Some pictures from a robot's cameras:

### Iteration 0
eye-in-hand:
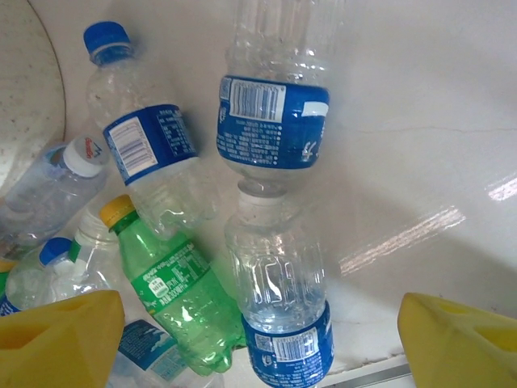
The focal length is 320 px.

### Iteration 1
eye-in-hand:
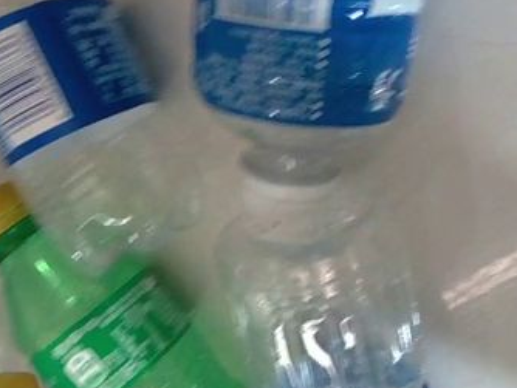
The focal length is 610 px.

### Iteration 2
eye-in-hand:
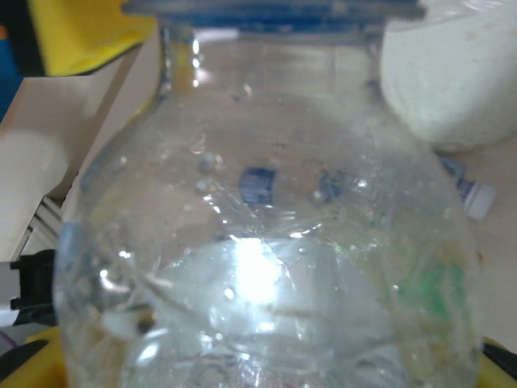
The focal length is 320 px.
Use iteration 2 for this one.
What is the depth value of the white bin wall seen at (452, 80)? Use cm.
19.5 centimetres.
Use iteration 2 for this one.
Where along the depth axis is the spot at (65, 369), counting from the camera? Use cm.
5.8 centimetres.
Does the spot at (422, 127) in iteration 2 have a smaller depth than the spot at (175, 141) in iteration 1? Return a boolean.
False
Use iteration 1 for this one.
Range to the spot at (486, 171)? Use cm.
20.3 centimetres.
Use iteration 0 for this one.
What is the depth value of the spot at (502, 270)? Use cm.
20.1 centimetres.
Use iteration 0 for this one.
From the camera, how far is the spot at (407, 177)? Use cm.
20.5 centimetres.
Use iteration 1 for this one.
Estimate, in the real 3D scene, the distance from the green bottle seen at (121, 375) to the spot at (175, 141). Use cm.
8.8 centimetres.
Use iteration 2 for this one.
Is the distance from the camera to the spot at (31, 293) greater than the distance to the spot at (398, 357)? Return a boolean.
True
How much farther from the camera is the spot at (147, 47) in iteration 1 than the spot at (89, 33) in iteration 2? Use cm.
11.9 centimetres.
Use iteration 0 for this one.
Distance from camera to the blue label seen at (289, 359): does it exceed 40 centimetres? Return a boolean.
False
